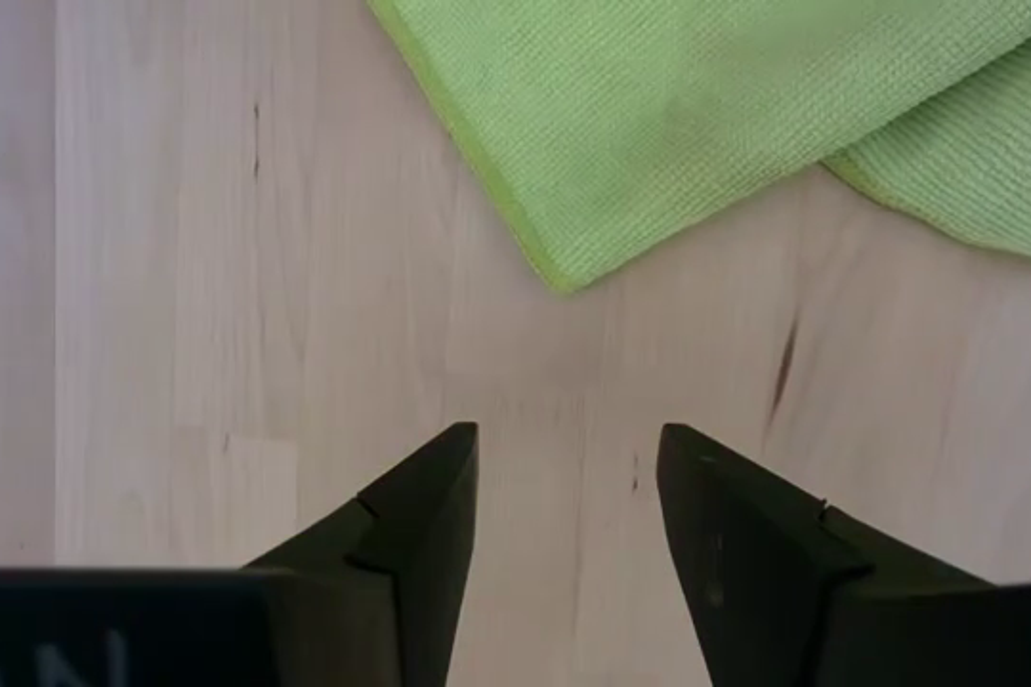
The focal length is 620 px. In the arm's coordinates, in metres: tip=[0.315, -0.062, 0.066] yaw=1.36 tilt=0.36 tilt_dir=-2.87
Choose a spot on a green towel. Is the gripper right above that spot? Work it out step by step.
Green towel: at (631, 107)
Going straight down, the gripper lands at: (592, 408)
Error right in the picture ≈ 0.011 m
Error up in the picture ≈ 0.083 m
Picture right, in the arm's axes = (cos(yaw), sin(yaw)) = (cos(1.36), sin(1.36)) = (0.209, 0.978)
Picture up, in the arm's axes = (-sin(yaw), cos(yaw)) = (-0.978, 0.209)
Move = error right × picture right + error up × picture up = 0.011 × (0.209, 0.978) + 0.083 × (-0.978, 0.209) = (-0.079, 0.028) m
Goal = tip + move = (0.315, -0.062) + (-0.079, 0.028) = (0.236, -0.034) m
Length of the move = √((-0.079)² + 0.028²) = 0.084 m
Lined up (within 0.02 m)? 0.084 ≥ 0.02, so no
